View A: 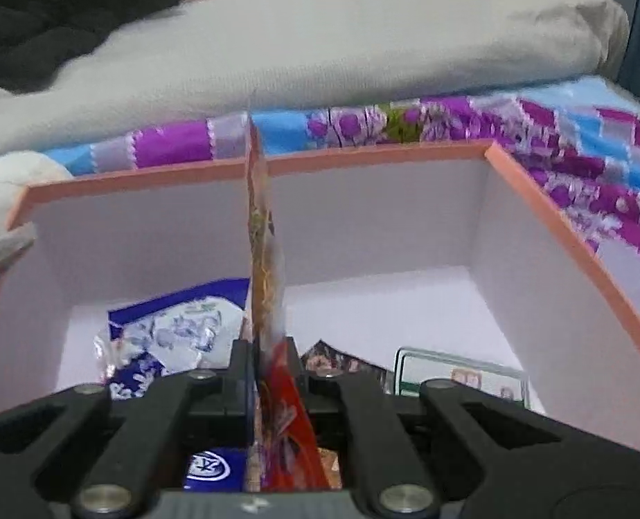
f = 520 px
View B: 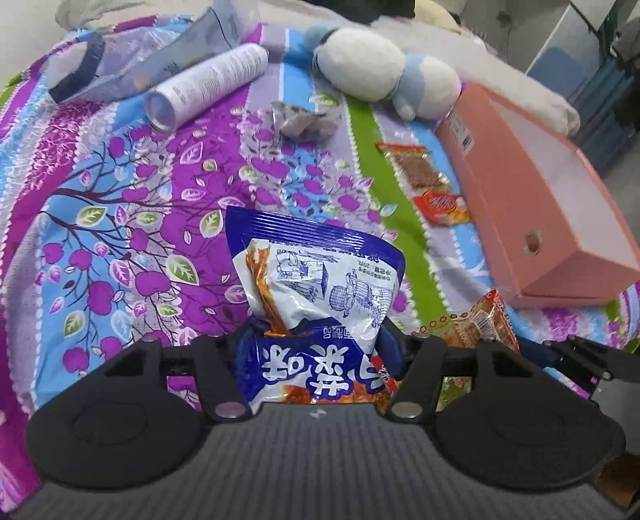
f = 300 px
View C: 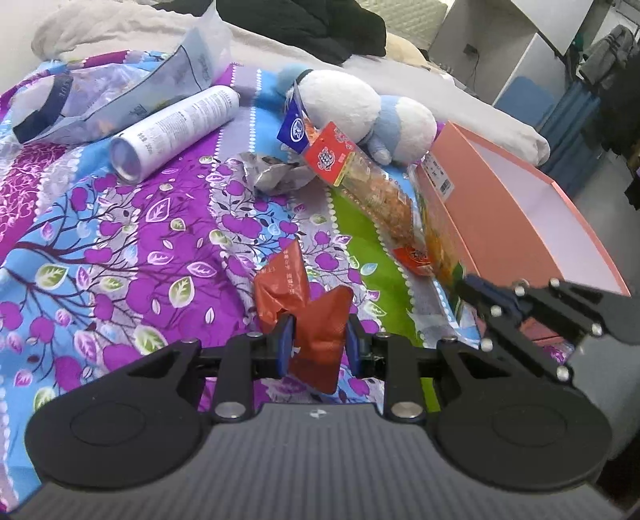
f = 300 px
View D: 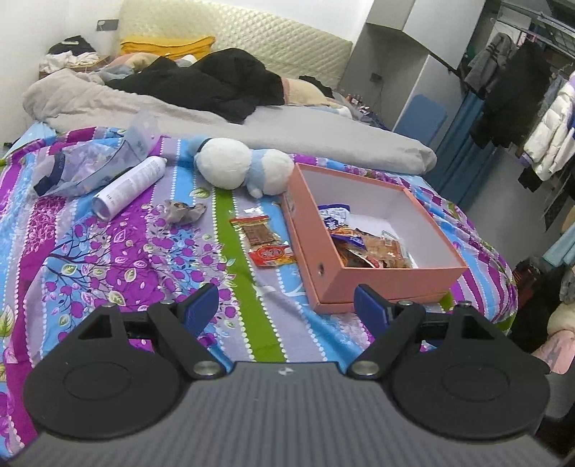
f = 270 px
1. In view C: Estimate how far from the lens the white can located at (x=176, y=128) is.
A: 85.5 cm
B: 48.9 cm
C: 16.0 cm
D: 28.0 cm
D
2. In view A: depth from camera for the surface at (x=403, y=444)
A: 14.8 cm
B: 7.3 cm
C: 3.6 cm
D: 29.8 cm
B
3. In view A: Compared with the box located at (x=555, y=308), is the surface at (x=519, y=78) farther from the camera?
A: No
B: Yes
B
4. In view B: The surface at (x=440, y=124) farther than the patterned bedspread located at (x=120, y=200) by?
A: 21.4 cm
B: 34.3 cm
A
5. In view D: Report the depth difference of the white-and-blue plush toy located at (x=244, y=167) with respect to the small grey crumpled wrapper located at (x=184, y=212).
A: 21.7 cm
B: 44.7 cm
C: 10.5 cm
C
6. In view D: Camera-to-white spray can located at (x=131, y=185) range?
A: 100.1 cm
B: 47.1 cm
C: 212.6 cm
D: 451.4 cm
B
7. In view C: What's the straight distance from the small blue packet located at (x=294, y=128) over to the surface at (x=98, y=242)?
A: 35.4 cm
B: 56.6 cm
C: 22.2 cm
C
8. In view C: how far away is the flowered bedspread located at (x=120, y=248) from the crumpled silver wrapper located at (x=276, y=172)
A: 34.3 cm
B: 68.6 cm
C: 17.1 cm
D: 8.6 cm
C
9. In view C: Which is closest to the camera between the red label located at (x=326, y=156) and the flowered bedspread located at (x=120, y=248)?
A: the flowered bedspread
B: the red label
A
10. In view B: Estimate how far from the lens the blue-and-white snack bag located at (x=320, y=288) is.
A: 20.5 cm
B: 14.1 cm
B
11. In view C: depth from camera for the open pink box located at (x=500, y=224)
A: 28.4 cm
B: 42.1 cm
A
